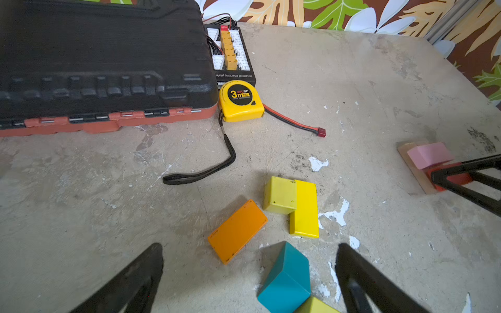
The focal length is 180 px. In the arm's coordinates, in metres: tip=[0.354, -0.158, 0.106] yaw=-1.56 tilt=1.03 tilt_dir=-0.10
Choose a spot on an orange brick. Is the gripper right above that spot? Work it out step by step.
Orange brick: pixel (240, 227)
Going straight down, the gripper lands at: (230, 262)
Offset right in the picture ≈ 0.008 m
Offset up in the picture ≈ 0.029 m
Picture right, in the arm's axes = (cos(yaw), sin(yaw)) = (cos(-1.56), sin(-1.56)) = (0.011, -1.000)
Picture up, in the arm's axes = (-sin(yaw), cos(yaw)) = (1.000, 0.011)
Move = offset right · picture right + offset up · picture up = 0.008 · (0.011, -1.000) + 0.029 · (1.000, 0.011) = (0.029, -0.008) m
Target = tip + move = (0.354, -0.158) + (0.029, -0.008) = (0.383, -0.166) m
Distance to move = √(0.029² + (-0.008)²) = 0.030 m
Lined up (within 0.02 m)? 0.030 ≥ 0.02, so no
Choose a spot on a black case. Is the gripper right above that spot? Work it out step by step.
Black case: pixel (94, 59)
Going straight down, the gripper lands at: (230, 262)
Offset right in the picture ≈ -0.154 m
Offset up in the picture ≈ 0.170 m
Picture right, in the arm's axes = (cos(yaw), sin(yaw)) = (cos(-1.56), sin(-1.56)) = (0.011, -1.000)
Picture up, in the arm's axes = (-sin(yaw), cos(yaw)) = (1.000, 0.011)
Move = offset right · picture right + offset up · picture up = -0.154 · (0.011, -1.000) + 0.170 · (1.000, 0.011) = (0.168, 0.156) m
Target = tip + move = (0.354, -0.158) + (0.168, 0.156) = (0.522, -0.002) m
Distance to move = √(0.168² + 0.156²) = 0.229 m
Lined up (within 0.02 m)? 0.229 ≥ 0.02, so no
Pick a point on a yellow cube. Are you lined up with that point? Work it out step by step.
Yellow cube: pixel (303, 226)
Going straight down, the gripper lands at: (230, 262)
Offset right in the picture ≈ 0.076 m
Offset up in the picture ≈ 0.031 m
Picture right, in the arm's axes = (cos(yaw), sin(yaw)) = (cos(-1.56), sin(-1.56)) = (0.011, -1.000)
Picture up, in the arm's axes = (-sin(yaw), cos(yaw)) = (1.000, 0.011)
Move = offset right · picture right + offset up · picture up = 0.076 · (0.011, -1.000) + 0.031 · (1.000, 0.011) = (0.032, -0.076) m
Target = tip + move = (0.354, -0.158) + (0.032, -0.076) = (0.386, -0.234) m
Distance to move = √(0.032² + (-0.076)²) = 0.082 m
Lined up (within 0.02 m)? 0.082 ≥ 0.02, so no
